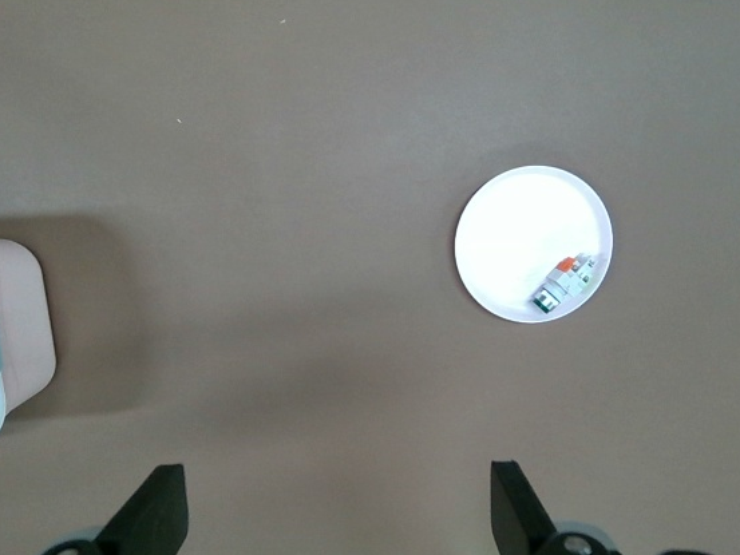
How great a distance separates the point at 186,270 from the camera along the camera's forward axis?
2.086 feet

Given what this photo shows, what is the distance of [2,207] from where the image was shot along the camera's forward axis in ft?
2.069

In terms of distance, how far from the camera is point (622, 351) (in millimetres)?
636

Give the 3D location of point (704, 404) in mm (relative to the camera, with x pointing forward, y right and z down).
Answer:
(643, 422, 161)

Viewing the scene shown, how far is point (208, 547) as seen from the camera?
27.01 inches

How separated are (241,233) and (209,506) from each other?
1.194 feet

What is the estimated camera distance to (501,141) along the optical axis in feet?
1.992

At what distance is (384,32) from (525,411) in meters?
0.487

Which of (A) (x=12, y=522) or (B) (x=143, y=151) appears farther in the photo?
(A) (x=12, y=522)

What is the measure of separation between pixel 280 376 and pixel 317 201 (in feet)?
0.733

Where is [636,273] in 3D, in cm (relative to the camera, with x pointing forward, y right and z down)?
(62.3, 32.3, -0.5)

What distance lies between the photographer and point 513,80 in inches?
23.53

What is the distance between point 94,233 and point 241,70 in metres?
0.267

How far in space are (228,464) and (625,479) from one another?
515 mm

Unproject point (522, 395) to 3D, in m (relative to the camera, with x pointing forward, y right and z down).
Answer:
(0.647, 0.192, 0.148)

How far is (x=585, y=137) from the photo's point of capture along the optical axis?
0.604 metres

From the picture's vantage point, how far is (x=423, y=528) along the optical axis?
0.675 m

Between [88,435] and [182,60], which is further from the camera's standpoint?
[88,435]

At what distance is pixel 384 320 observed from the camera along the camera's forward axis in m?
0.638

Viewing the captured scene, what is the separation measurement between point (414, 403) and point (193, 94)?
0.459 meters

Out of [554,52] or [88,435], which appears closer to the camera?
[554,52]
